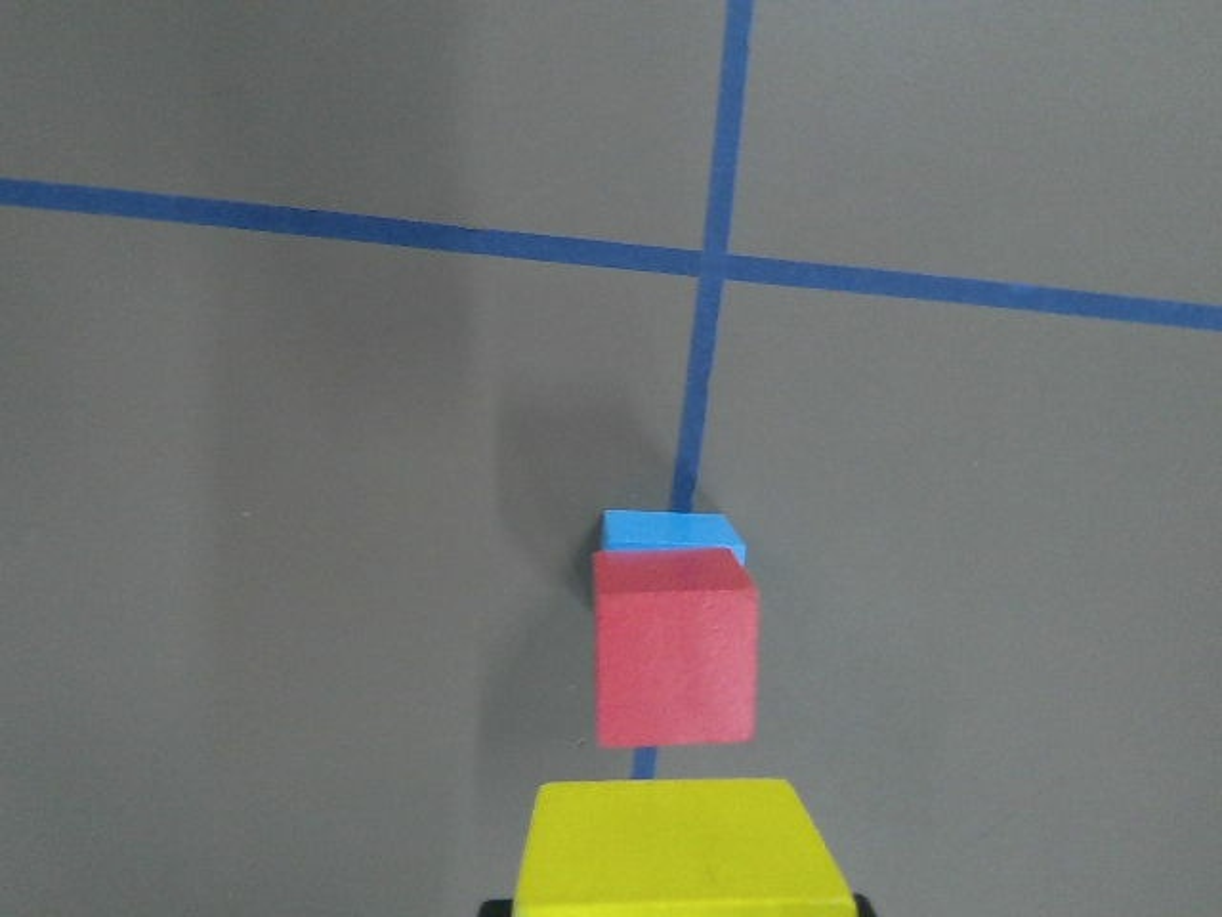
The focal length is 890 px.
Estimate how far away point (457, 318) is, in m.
0.35
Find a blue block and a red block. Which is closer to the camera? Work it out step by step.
Blue block: at (631, 530), depth: about 33.7 cm
Red block: at (676, 612), depth: about 26.9 cm
Depths: 26.9 < 33.7
Closer: red block
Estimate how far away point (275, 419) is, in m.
0.35
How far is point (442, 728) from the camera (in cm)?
37.9
